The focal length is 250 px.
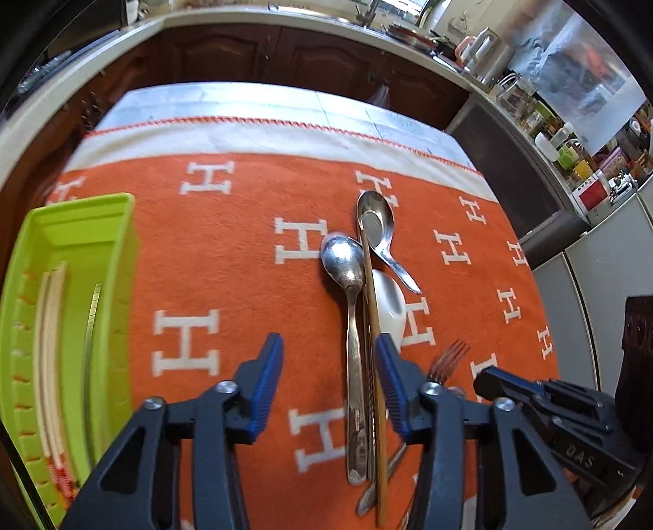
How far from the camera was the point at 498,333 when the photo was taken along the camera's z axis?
230 millimetres

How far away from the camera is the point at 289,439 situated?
0.131m

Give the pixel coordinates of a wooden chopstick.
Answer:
(374, 347)

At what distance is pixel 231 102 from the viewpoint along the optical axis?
283mm

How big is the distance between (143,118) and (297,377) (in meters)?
0.356

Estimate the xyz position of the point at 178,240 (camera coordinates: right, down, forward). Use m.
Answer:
(-0.113, -0.020, 0.170)

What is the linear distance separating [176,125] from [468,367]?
0.408 m

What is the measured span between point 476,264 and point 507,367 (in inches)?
5.07

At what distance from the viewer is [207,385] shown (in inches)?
5.21

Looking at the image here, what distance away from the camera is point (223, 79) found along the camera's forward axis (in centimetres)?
57.5

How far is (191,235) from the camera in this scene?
176 mm

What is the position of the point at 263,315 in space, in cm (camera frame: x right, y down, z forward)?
(-4.3, 3.4, 16.6)

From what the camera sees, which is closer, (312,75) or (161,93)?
(161,93)

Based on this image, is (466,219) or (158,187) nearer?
(158,187)

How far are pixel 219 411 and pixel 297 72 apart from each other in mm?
862

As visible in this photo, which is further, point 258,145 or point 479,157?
point 479,157

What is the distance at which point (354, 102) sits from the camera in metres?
0.387

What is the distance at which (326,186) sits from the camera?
0.243 meters
